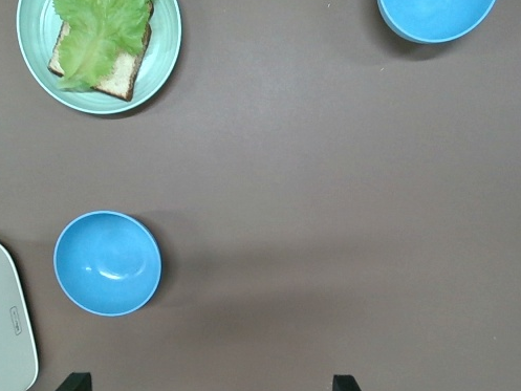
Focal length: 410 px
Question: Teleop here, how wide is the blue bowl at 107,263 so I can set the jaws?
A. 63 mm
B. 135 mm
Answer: B

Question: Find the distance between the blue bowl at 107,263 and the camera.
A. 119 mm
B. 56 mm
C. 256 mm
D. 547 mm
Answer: D

